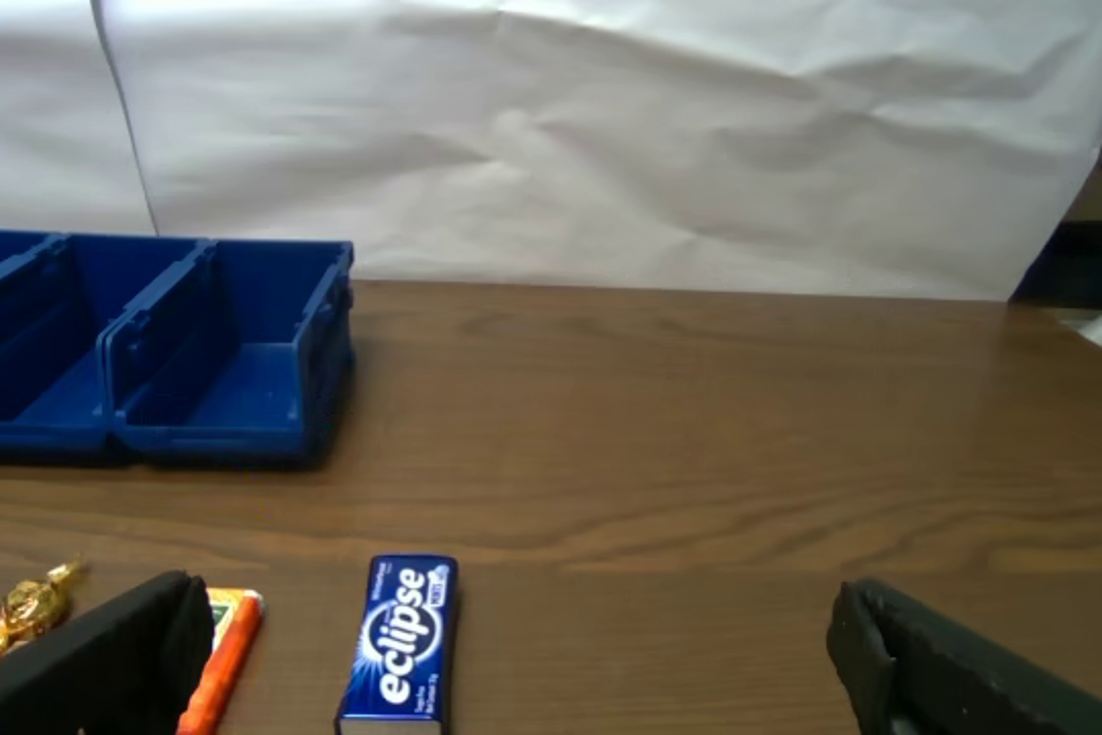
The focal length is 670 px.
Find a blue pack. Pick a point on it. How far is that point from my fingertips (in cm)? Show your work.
Where the fingertips would meet: at (529, 579), depth ≈ 9.9 cm
Blue pack: at (396, 693), depth ≈ 23.7 cm
Forward = object depth - fingertip depth = 23.7 - 9.9 = 13.8 cm
Right of the fingertips ≈ -4.7 cm
Down from the fingertips ≈ 8.3 cm
Distance = √(forward² + right² + down²) = √(13.8² + (-4.7)² + 8.3²) = 16.8 cm
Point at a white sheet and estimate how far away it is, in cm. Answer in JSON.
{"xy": [3, 123], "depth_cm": 52.5}
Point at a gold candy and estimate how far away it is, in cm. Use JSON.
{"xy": [33, 605], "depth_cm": 27.4}
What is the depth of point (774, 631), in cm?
29.8
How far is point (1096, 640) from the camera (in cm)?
30.4
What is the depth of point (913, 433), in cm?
44.3
